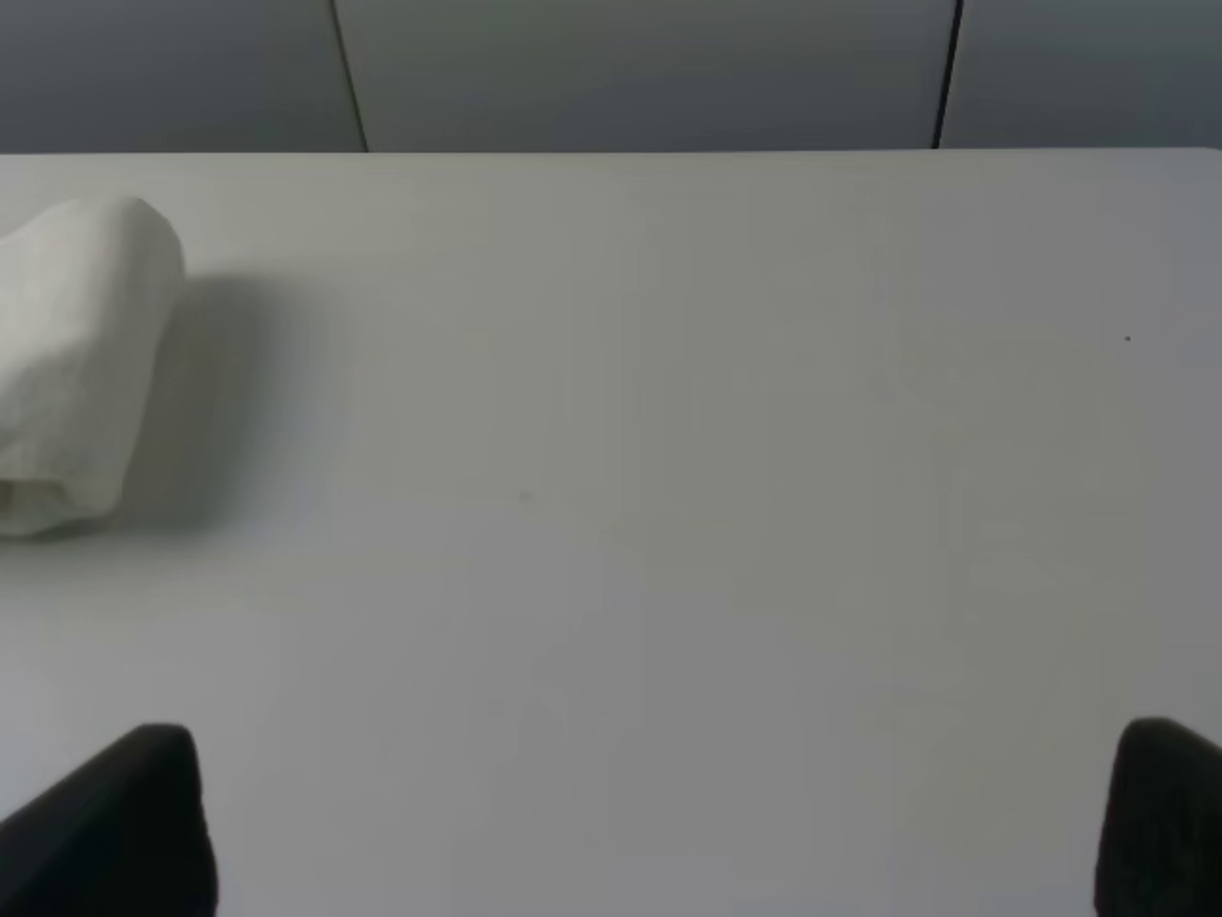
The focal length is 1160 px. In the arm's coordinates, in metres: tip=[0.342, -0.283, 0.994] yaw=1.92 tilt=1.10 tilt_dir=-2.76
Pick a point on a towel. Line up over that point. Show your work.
Towel: pixel (75, 365)
Going straight down, the gripper lands: below the image
Gap right in the image ≈ -0.222 m
Gap up in the image ≈ 0.281 m
Image right, in the arm's axes = (cos(yaw), sin(yaw)) = (cos(1.92), sin(1.92)) = (-0.342, 0.940)
Image up, in the arm's axes = (-sin(yaw), cos(yaw)) = (-0.940, -0.342)
Move = gap right · image right + gap up · image up = -0.222 · (-0.342, 0.940) + 0.281 · (-0.940, -0.342) = (-0.188, -0.305) m
Goal = tip + move = (0.342, -0.283) + (-0.188, -0.305) = (0.154, -0.588) m
Length of the move = √((-0.188)² + (-0.305)²) = 0.358 m
Lined up before the move (within 0.02 m)? 0.358 ≥ 0.02, so no
